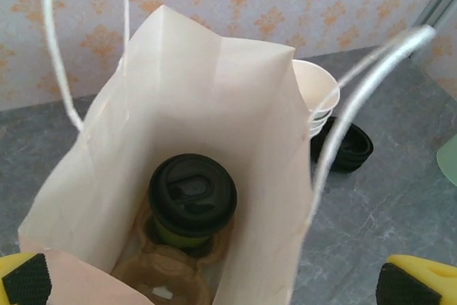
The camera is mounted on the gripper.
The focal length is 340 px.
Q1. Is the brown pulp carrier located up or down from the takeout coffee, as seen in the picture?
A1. down

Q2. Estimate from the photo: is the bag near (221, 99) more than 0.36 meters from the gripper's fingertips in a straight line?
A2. no

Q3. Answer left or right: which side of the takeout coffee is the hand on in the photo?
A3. right

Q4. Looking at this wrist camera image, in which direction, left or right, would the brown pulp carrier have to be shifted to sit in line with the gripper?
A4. right

